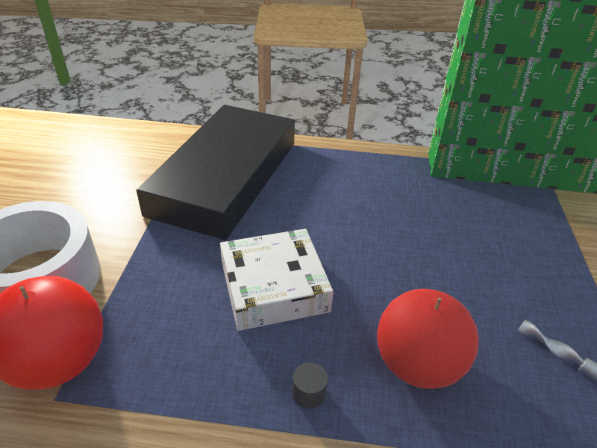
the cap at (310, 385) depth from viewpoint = 346 millimetres
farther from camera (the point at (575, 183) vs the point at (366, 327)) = The point at (575, 183)
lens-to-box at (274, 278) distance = 411 millimetres
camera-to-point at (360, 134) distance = 2261 millimetres
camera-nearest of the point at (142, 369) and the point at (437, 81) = The point at (142, 369)
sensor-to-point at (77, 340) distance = 334 millimetres
